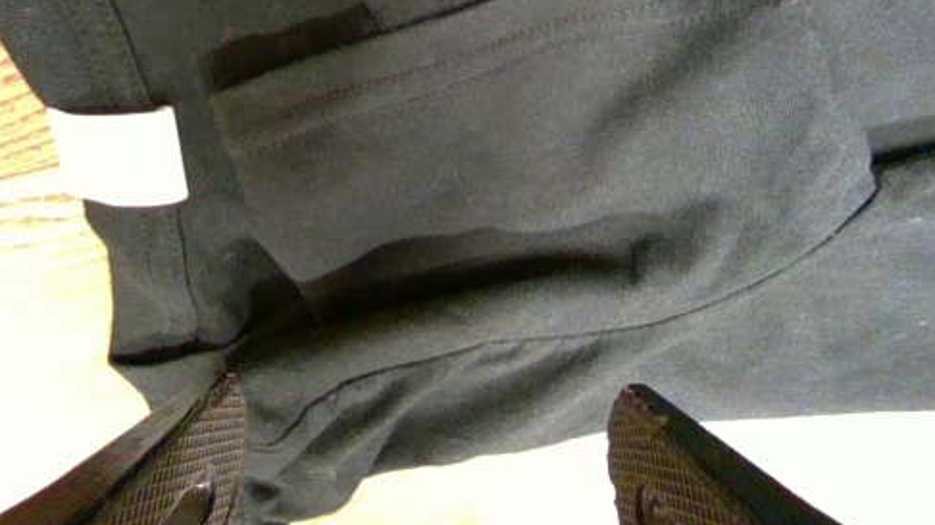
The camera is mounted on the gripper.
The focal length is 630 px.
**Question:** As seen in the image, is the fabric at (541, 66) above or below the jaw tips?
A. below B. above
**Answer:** B.

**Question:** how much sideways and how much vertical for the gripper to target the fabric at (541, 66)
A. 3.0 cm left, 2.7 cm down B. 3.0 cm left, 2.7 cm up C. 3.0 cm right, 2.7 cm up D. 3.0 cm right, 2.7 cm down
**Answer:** C.

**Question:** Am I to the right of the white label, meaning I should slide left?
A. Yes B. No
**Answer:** A.

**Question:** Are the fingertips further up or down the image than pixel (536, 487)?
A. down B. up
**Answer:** B.

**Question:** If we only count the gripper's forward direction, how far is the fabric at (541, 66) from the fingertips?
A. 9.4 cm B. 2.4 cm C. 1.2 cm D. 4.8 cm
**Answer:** A.

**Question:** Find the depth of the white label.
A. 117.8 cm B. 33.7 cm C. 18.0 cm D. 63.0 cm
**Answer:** C.

